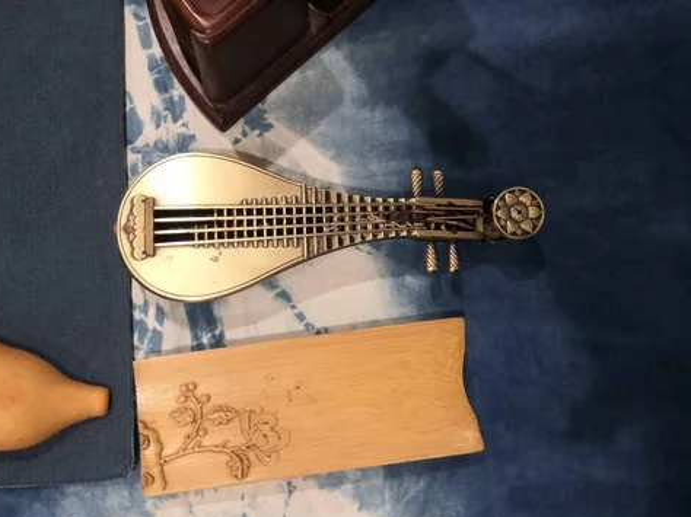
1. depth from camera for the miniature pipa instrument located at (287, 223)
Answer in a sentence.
Seen from the camera, the miniature pipa instrument located at (287, 223) lies at a depth of 0.536 m.
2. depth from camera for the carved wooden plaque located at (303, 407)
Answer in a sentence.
Seen from the camera, the carved wooden plaque located at (303, 407) lies at a depth of 0.535 m.
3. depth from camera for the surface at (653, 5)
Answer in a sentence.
Seen from the camera, the surface at (653, 5) lies at a depth of 0.578 m.
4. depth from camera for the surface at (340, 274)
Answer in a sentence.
Seen from the camera, the surface at (340, 274) lies at a depth of 0.562 m.
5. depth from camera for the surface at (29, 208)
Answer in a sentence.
Seen from the camera, the surface at (29, 208) lies at a depth of 0.562 m.
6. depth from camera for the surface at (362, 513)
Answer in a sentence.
Seen from the camera, the surface at (362, 513) lies at a depth of 0.549 m.
